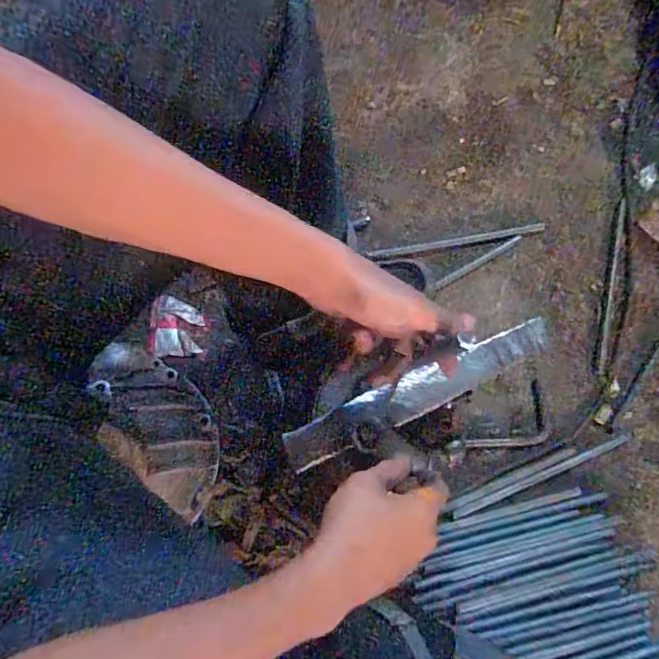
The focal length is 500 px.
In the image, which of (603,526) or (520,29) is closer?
(603,526)

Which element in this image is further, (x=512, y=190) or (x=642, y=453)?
(x=512, y=190)

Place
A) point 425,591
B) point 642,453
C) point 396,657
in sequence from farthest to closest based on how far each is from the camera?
point 642,453 > point 425,591 > point 396,657

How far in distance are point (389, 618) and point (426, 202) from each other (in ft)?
2.286

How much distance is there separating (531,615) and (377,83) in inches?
38.97

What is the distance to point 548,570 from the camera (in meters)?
0.763

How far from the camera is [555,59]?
1.043 meters

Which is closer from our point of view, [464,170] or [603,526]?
[603,526]

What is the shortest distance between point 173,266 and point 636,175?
949 mm

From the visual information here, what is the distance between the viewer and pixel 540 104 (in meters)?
1.024

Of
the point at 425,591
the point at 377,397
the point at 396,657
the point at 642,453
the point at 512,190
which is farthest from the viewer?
the point at 512,190

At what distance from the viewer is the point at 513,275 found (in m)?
0.915

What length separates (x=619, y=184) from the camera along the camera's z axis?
96.8cm

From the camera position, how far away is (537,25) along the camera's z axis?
3.470 feet

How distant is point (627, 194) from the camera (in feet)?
3.146

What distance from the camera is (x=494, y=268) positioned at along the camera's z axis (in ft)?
3.006

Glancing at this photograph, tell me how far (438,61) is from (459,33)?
7.4cm

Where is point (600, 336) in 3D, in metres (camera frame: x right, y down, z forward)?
(0.492, 0.013, 0.895)

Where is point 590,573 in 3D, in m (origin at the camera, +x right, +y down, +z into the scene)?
(0.416, 0.390, 0.764)

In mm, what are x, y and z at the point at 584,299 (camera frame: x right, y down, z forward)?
(466, -53, 905)

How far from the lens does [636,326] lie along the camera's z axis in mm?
896

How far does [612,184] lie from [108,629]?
106.5 centimetres

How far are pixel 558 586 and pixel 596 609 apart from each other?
2.47 inches
